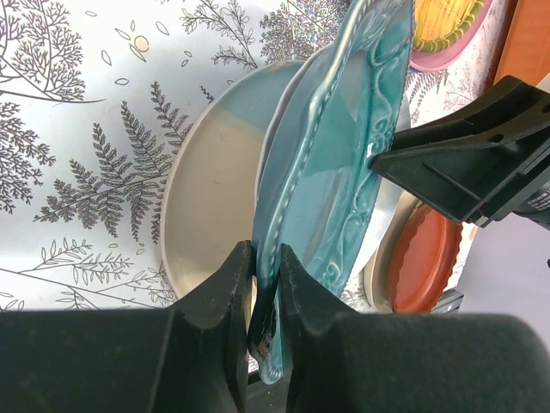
<question>please estimate depth for the point at (213, 354)
[cm] Number only.</question>
<answer>4.9</answer>
<question>Depth estimate for the point at (313, 349), please. [cm] Number only.</question>
<answer>4.7</answer>
<question>Please report the distance between the lens and the point at (461, 204). [cm] Number only.</question>
<answer>25.0</answer>
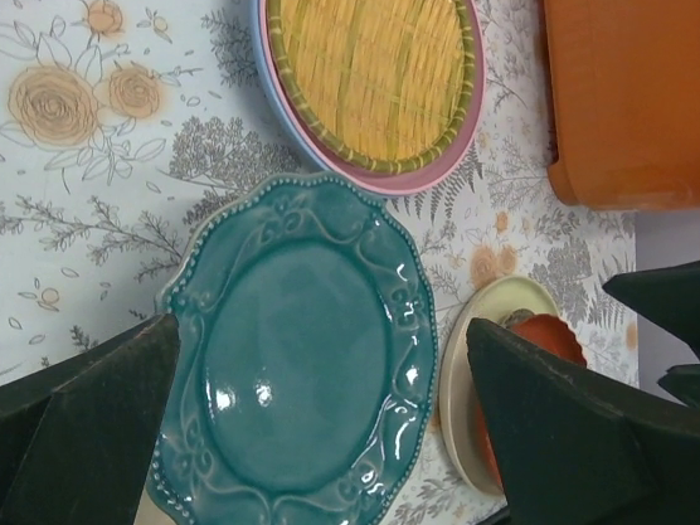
<question>please estimate depth for the point at (616, 24)
[cm] Number only.</question>
<answer>46.2</answer>
<question>Depth estimate for the point at (321, 78), please. [cm] Number only.</question>
<answer>31.3</answer>
<question>Please report the distance between the lens and the point at (155, 38). [cm] Number only.</question>
<answer>26.6</answer>
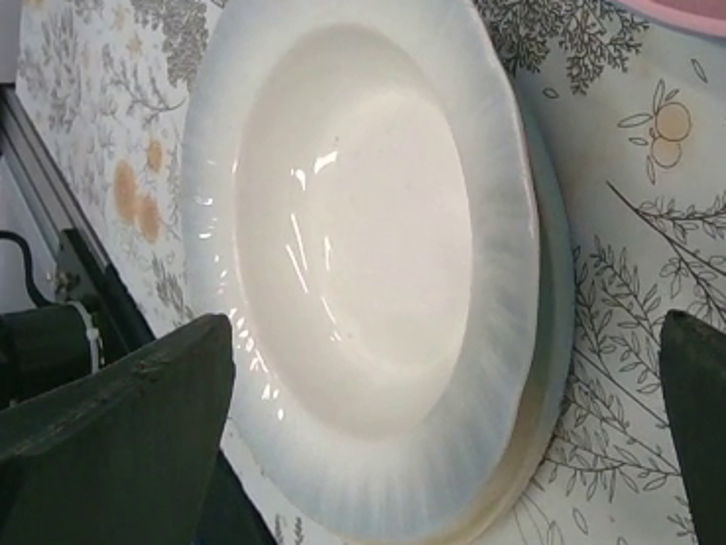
<question>please estimate depth for the point at (703, 60)
[cm] Number only.</question>
<answer>17.4</answer>
<question>Depth estimate for the point at (461, 28), please. [cm] Number only.</question>
<answer>17.7</answer>
<question>Please report the distance between the lens and the point at (278, 50). [cm] Number only.</question>
<answer>25.4</answer>
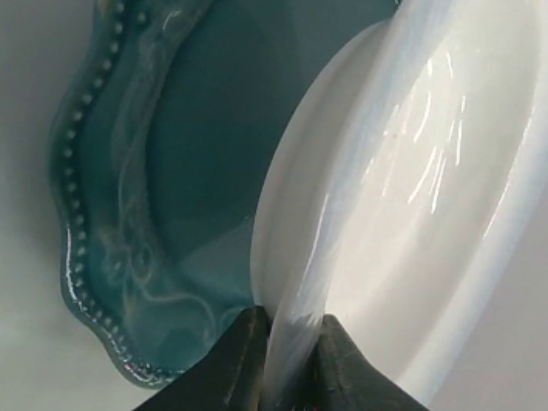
<question>please estimate depth for the point at (530, 19)
[cm] Number only.</question>
<answer>17.5</answer>
<question>Depth estimate for the point at (490, 251), please. [cm] Number only.</question>
<answer>22.4</answer>
<question>Please report the distance between the lens and the point at (64, 142). [cm] Number only.</question>
<answer>14.8</answer>
